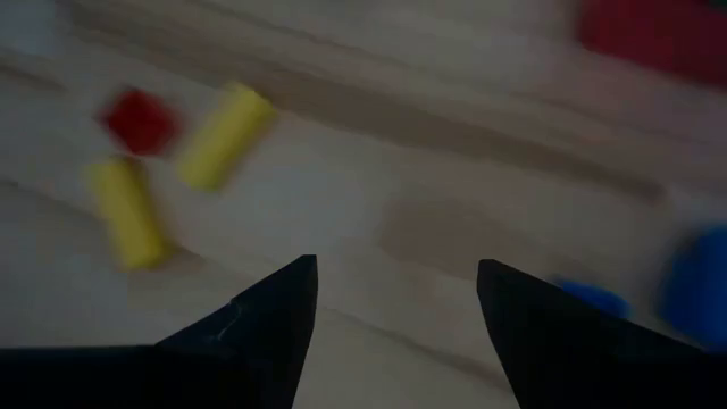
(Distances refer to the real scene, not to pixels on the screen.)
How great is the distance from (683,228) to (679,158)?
4.1 cm

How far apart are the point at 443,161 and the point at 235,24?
16.9 centimetres

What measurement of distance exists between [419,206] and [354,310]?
7.9cm

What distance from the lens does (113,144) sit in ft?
0.863

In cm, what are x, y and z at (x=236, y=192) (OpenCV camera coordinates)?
(-8.8, -1.0, 25.0)

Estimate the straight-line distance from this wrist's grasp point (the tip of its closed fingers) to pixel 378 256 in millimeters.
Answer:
127

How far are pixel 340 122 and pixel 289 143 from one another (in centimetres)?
3.7

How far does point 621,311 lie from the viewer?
21.4 cm

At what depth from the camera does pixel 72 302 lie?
0.266 meters

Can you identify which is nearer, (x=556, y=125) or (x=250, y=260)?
(x=556, y=125)

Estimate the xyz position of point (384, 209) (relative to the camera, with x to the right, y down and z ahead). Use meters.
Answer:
(0.011, 0.002, 0.236)

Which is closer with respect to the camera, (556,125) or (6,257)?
(556,125)

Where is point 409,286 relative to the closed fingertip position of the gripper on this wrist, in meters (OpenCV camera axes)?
(0.016, 0.032, 0.124)

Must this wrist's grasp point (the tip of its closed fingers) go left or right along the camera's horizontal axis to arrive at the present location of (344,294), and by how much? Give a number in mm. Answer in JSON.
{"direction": "left", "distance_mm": 25}

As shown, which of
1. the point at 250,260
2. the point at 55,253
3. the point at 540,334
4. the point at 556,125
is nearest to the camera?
the point at 540,334

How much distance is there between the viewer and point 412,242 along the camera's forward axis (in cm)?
23.3

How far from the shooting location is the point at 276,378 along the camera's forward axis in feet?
0.241

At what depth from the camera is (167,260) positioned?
0.254 metres

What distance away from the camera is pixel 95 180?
0.246m

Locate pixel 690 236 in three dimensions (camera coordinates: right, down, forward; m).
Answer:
(0.186, 0.017, 0.211)

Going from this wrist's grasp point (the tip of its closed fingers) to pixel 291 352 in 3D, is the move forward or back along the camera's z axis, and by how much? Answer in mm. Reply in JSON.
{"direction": "back", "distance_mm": 27}

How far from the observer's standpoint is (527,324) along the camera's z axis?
0.079m

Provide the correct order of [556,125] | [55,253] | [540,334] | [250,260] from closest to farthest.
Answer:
1. [540,334]
2. [556,125]
3. [250,260]
4. [55,253]

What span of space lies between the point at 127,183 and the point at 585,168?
290 millimetres

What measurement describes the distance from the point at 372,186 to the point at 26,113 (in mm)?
266

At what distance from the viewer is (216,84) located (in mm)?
253

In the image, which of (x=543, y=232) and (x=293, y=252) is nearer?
(x=543, y=232)
